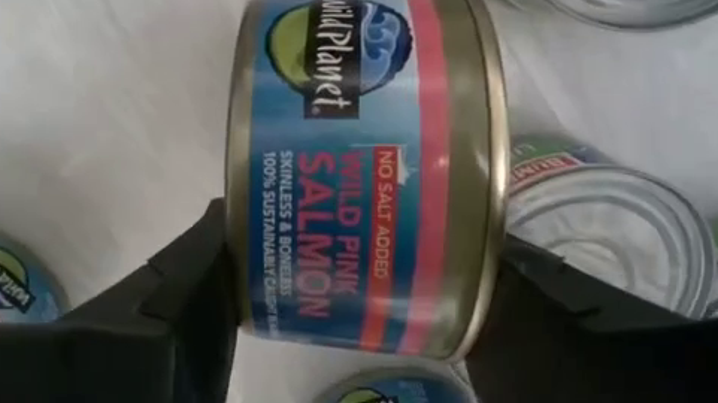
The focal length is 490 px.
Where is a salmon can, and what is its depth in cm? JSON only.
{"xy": [366, 167], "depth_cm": 7.5}
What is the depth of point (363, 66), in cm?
7.9
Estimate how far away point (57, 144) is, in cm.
15.8
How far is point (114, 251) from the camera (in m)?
0.171
